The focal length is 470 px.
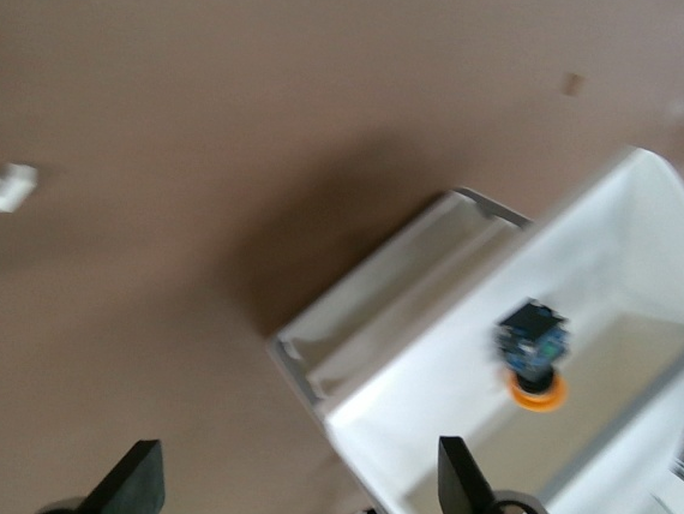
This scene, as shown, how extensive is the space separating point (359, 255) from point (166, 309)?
0.676 ft

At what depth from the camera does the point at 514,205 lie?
0.617 metres

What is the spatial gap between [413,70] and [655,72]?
430 mm

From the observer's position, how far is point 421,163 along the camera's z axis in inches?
19.23

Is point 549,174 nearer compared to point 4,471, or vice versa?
point 4,471

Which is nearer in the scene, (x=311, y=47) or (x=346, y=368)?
(x=311, y=47)

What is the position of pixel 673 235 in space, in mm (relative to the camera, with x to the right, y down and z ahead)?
(252, -16, 356)

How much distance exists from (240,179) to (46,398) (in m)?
0.247

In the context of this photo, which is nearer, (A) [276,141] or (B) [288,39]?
(B) [288,39]

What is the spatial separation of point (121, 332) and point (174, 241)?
9.3 centimetres

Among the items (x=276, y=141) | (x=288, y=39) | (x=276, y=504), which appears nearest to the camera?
(x=288, y=39)

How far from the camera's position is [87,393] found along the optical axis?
401mm

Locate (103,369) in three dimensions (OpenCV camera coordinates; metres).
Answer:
(-0.209, 0.099, 0.399)

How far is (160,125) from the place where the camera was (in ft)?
1.082

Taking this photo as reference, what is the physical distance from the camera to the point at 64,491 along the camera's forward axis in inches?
17.30

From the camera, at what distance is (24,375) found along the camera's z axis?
14.24 inches

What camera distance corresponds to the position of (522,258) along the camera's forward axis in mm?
331

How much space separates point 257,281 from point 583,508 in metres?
0.326

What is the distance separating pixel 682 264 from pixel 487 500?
0.343 m

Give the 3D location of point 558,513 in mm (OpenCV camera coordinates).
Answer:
(149, 176, 315)

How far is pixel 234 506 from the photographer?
605mm

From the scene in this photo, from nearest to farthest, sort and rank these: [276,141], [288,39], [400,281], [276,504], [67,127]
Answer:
[67,127], [288,39], [276,141], [400,281], [276,504]

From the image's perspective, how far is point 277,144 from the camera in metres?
0.388
